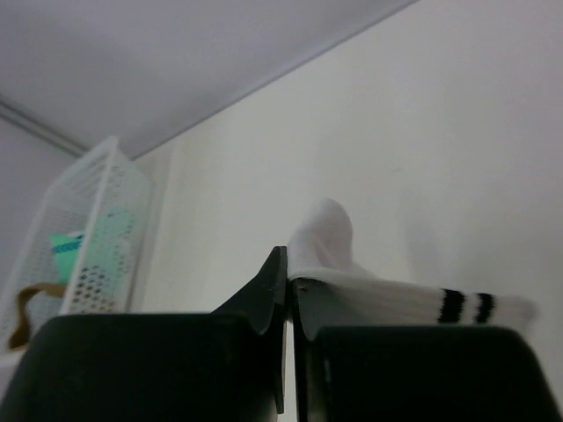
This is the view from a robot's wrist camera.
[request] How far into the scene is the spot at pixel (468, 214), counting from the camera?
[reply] Depth: 29.1 centimetres.
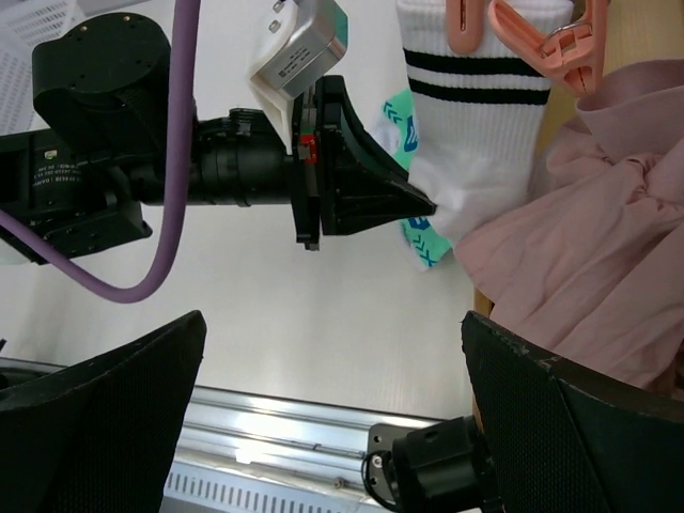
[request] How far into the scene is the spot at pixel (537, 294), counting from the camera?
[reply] Depth: 23.8 centimetres.
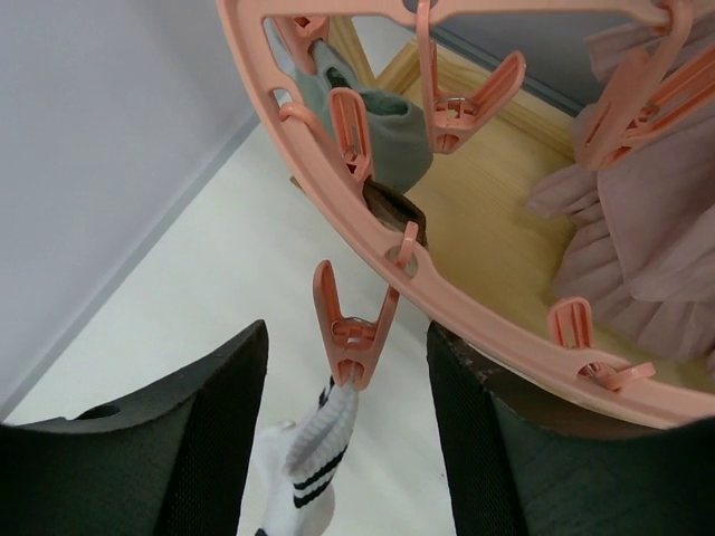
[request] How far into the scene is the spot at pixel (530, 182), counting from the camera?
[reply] Depth: 49.7 centimetres.
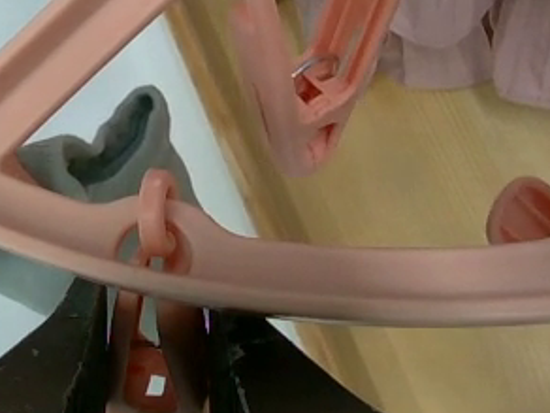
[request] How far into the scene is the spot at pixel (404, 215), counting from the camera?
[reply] Depth: 50.0 centimetres.
